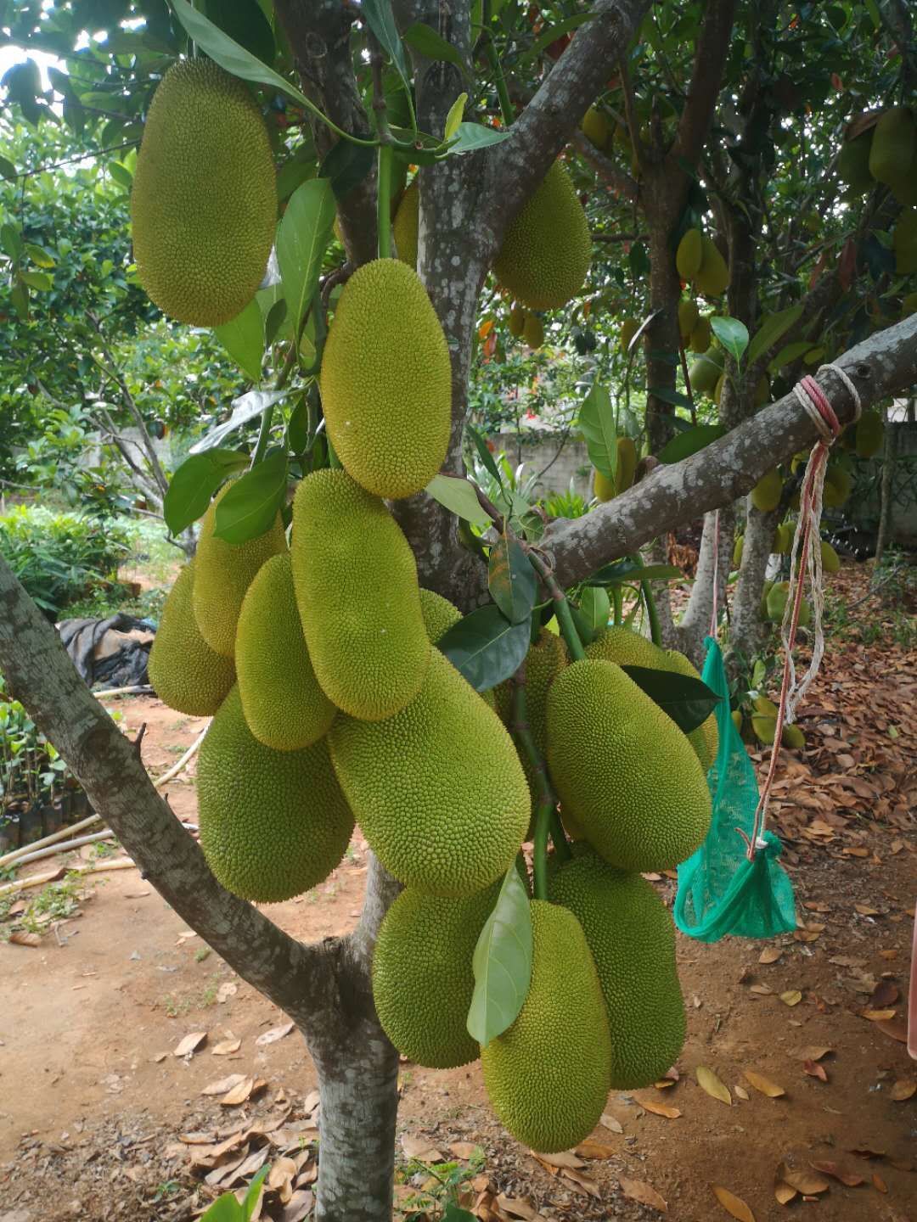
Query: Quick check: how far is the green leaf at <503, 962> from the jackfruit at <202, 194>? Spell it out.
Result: Seventy-nine centimetres
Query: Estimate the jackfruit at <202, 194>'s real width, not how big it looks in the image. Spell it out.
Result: Fourteen centimetres
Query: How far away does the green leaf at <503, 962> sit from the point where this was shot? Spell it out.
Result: One hundred seventeen centimetres
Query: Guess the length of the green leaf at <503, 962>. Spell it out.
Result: Eighteen centimetres
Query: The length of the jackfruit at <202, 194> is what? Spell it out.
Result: Twenty-five centimetres
